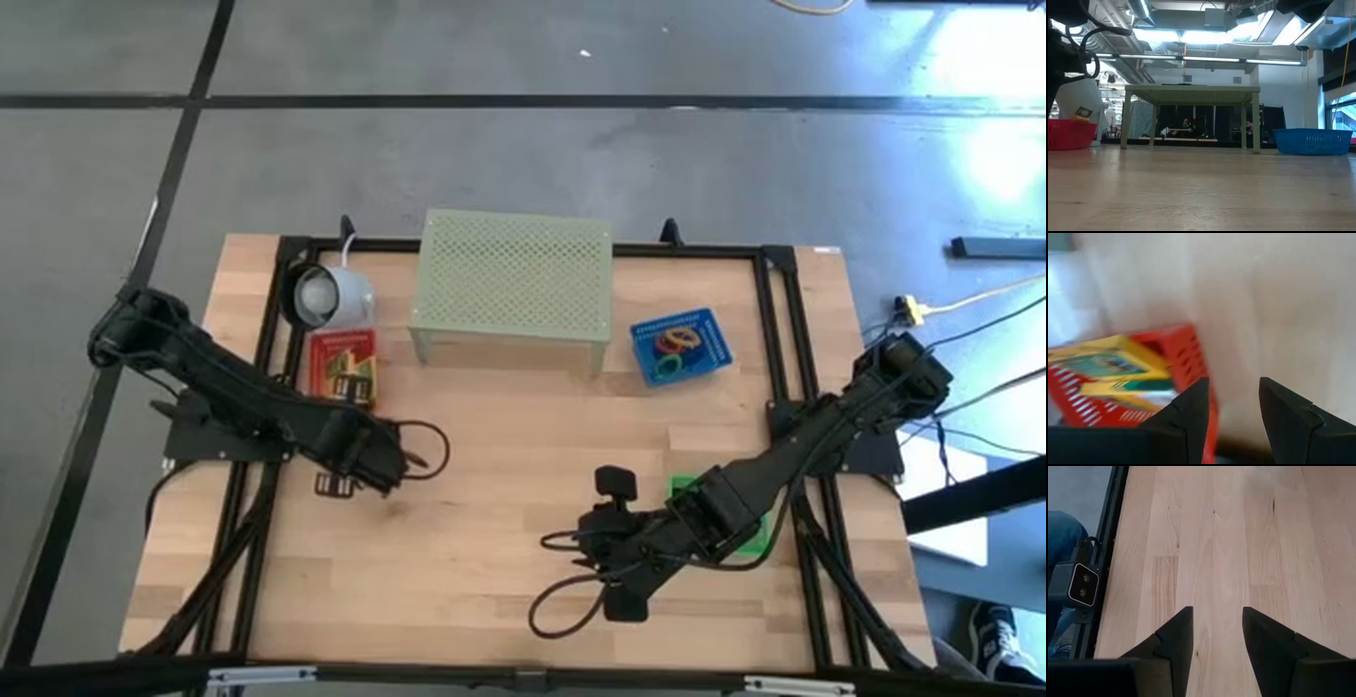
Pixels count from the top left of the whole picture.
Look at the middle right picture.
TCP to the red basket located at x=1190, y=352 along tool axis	2.0in
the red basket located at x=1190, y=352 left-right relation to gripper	left
